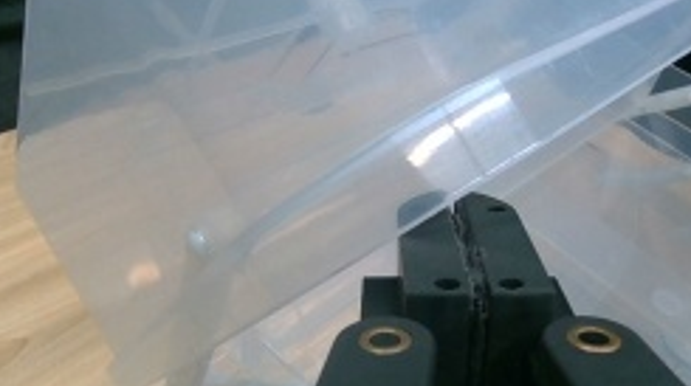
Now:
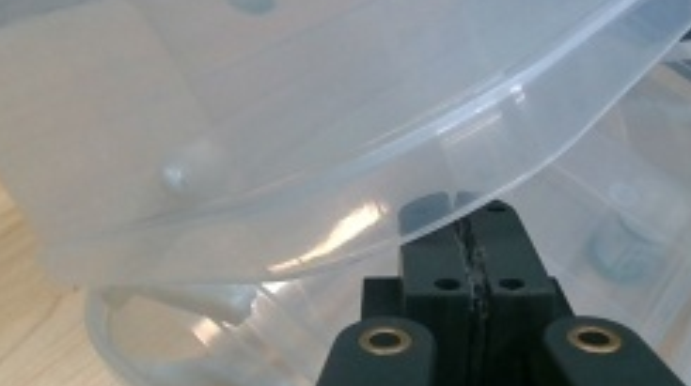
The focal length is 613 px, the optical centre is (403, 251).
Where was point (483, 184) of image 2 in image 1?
moved
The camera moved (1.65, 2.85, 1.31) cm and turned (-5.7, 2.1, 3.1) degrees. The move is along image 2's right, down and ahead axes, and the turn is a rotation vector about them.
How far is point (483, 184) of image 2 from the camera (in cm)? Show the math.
Match in image 1: it moved, so can't triangulate
Depth ≈ 10.2 cm
